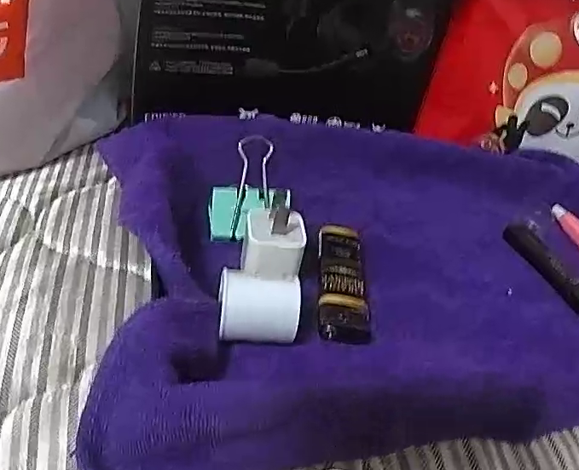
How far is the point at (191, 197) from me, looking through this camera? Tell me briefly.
About 28.5 centimeters.
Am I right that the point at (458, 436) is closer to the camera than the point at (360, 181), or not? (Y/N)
Y
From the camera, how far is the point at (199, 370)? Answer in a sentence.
Its depth is about 17.9 centimeters.
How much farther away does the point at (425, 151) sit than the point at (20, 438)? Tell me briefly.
by 18.1 centimeters
